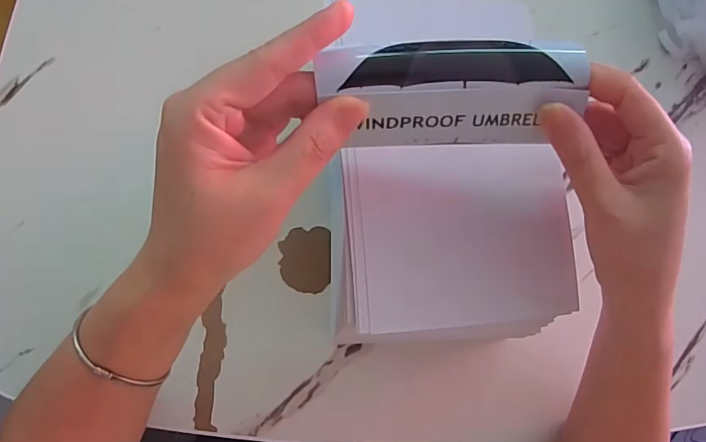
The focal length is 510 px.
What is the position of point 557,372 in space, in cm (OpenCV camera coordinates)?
(14.5, 10.1, 31.9)

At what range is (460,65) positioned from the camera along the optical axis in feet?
0.65

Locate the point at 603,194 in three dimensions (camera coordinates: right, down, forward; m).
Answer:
(0.110, -0.012, 0.199)

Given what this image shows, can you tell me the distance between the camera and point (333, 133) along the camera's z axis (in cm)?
19.3

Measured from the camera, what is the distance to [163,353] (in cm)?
22.4

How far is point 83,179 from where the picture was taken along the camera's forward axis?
0.30 m

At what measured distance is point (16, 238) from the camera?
11.37 inches

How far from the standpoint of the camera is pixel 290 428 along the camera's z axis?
298 millimetres

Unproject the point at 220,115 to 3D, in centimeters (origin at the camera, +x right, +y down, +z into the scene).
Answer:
(-4.8, -4.0, 18.1)

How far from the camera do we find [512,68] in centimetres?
19.7

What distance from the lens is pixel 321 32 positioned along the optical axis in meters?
0.18

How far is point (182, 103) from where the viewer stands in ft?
0.59
